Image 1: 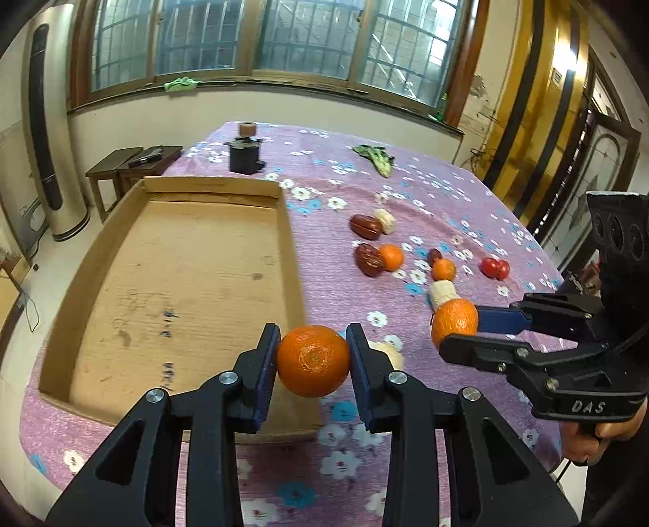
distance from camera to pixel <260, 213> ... 32.9 centimeters
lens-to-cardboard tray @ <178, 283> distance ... 21.5 centimeters
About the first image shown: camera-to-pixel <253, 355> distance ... 9.5 centimeters
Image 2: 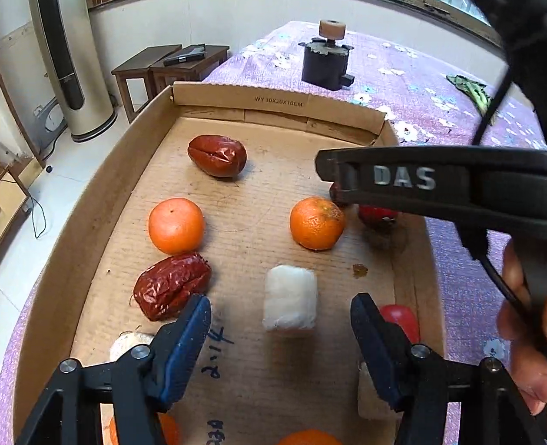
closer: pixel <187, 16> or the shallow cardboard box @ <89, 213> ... The shallow cardboard box @ <89, 213>
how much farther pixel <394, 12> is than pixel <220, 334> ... 71.7 centimeters
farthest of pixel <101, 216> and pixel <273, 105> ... Pixel <273, 105>
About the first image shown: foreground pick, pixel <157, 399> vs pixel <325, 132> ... Pixel <157, 399>
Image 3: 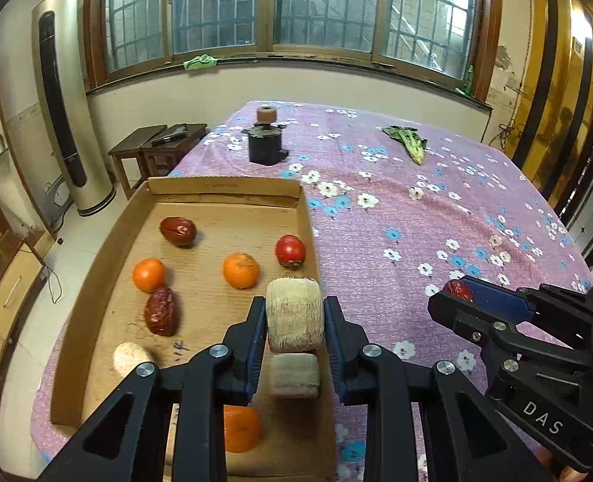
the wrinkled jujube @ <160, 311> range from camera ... 16.8 centimeters
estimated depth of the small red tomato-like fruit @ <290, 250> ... 23.1 centimeters
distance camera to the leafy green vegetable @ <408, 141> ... 48.2 centimeters
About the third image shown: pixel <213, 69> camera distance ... 109.9 centimeters
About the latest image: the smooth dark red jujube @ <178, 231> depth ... 22.9 centimeters
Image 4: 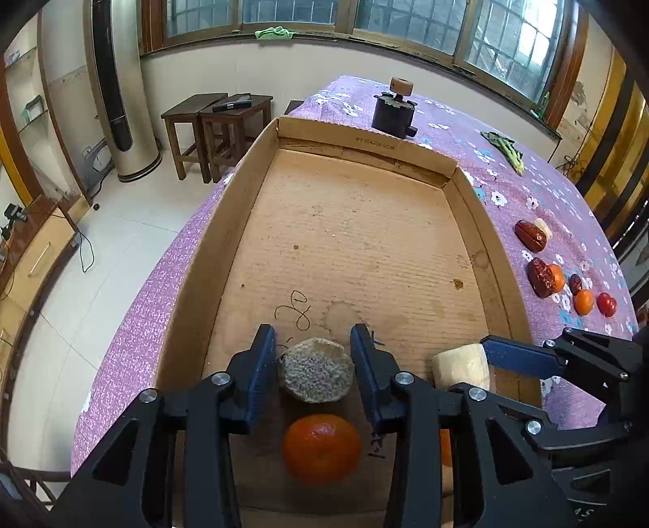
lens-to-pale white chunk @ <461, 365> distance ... 10.3 centimeters
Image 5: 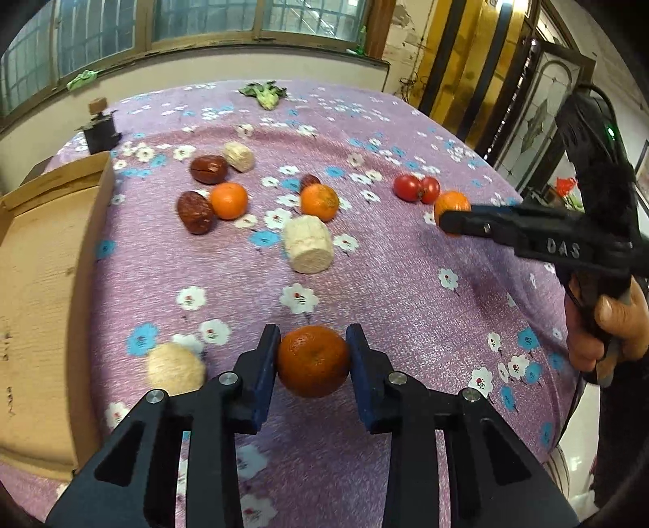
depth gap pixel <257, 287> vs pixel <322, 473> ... 6.9 centimeters
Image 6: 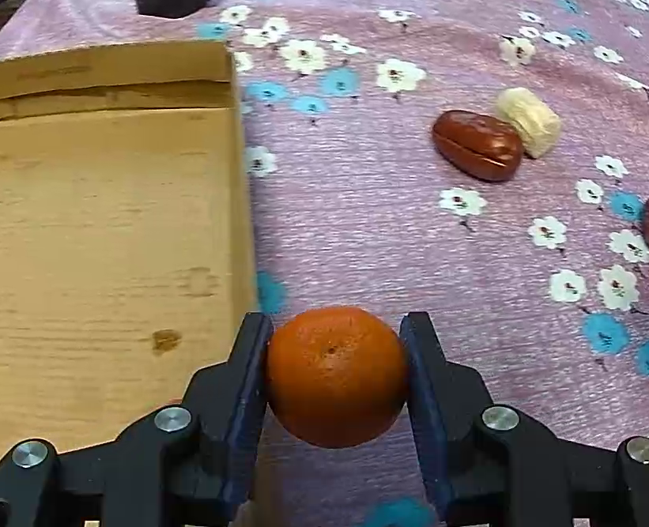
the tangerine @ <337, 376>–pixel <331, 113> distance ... 18.2 centimeters
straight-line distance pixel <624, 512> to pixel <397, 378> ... 5.9 centimeters
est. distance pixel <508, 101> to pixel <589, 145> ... 6.2 centimeters
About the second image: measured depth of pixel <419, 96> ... 33.7 centimeters
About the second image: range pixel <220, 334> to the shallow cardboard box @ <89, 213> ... 10.8 centimeters
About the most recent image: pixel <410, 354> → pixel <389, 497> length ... 6.9 centimeters
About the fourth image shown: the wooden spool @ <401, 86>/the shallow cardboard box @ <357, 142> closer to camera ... The shallow cardboard box
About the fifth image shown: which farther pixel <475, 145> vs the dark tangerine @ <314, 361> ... Pixel <475, 145>
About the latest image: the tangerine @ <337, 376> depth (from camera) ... 10.2 centimeters
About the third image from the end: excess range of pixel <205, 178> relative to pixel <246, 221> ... 118.5 centimeters
